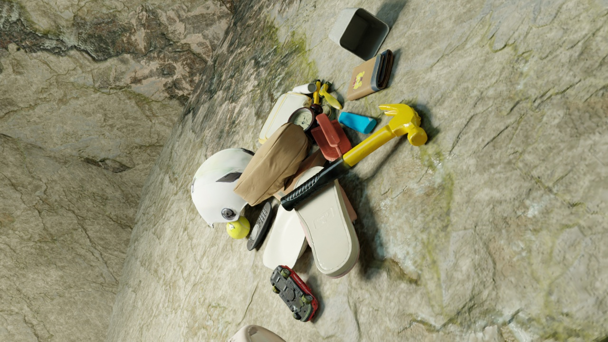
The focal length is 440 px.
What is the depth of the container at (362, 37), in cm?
98.1
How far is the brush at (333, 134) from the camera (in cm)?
89.5
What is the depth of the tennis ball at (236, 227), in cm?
120.2
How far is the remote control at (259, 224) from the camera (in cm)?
111.9
